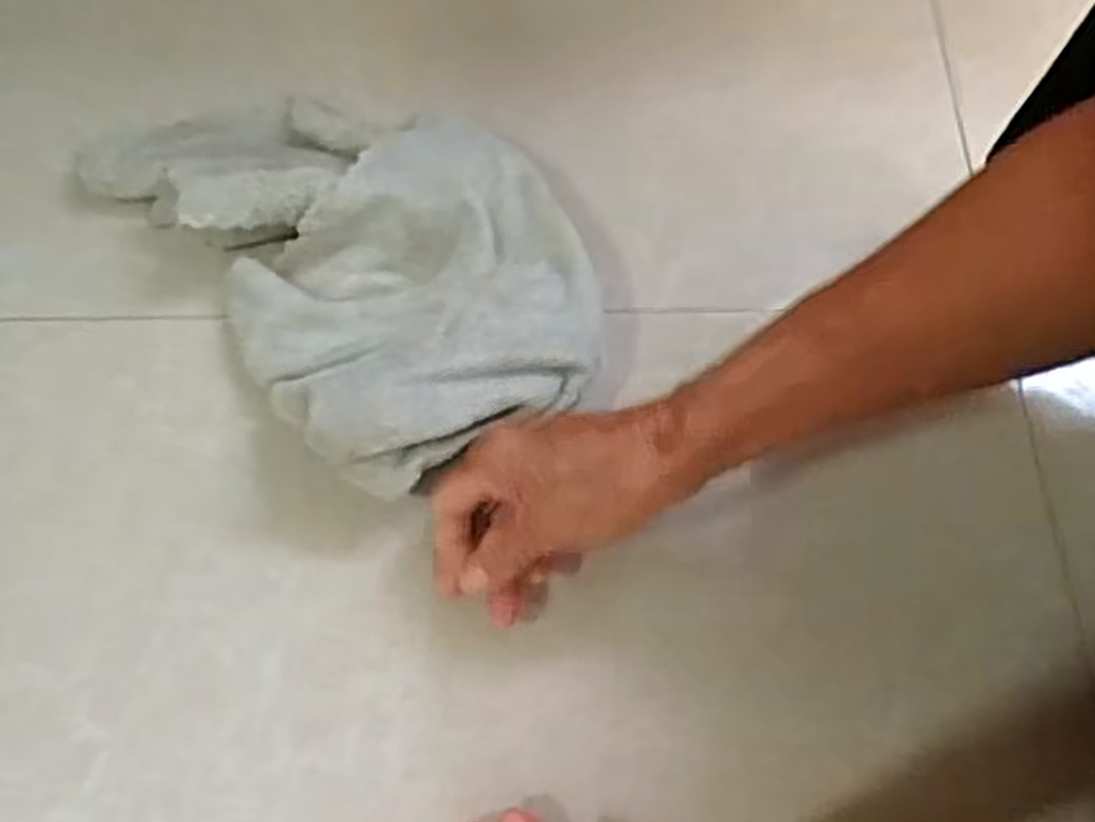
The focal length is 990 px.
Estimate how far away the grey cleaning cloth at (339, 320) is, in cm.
50.0
